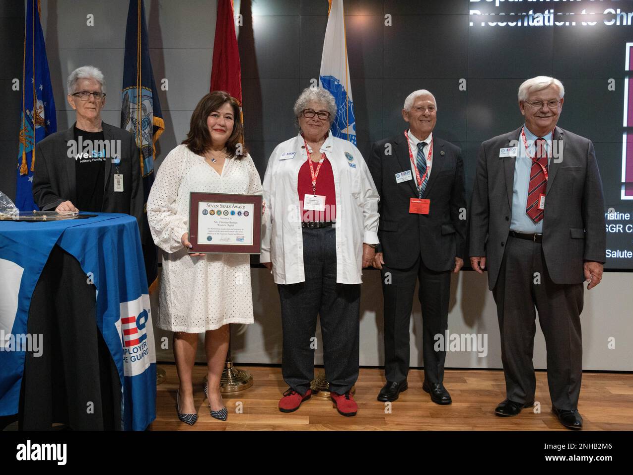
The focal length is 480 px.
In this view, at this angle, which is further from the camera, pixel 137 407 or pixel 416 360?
pixel 416 360

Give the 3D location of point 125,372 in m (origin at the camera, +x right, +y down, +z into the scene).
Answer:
(-0.89, 0.63, 2.24)

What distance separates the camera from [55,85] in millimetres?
3830

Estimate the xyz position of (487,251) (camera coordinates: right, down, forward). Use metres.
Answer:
(1.07, 0.09, 3.03)

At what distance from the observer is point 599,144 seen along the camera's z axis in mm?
3654

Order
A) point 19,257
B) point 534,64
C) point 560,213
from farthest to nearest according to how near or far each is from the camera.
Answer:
point 534,64
point 560,213
point 19,257

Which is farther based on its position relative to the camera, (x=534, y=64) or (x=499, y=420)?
(x=534, y=64)

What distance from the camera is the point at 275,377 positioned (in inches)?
143

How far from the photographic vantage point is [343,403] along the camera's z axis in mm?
2979

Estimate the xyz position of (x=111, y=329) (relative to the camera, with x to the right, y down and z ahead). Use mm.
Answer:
(-897, 404, 2115)

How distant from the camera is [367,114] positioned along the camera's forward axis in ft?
12.3

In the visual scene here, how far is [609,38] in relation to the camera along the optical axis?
3.59 metres

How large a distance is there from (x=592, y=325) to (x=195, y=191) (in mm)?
3113

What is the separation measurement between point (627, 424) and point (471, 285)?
4.34 ft

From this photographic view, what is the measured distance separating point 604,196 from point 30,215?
385cm

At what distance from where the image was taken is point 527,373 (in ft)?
9.86

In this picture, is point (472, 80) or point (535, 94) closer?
point (535, 94)

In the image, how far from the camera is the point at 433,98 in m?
3.05

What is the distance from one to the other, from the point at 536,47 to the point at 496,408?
2618mm

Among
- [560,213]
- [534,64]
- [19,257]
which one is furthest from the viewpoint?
[534,64]

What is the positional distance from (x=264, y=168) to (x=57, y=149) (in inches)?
58.9

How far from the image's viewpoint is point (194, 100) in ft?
12.6
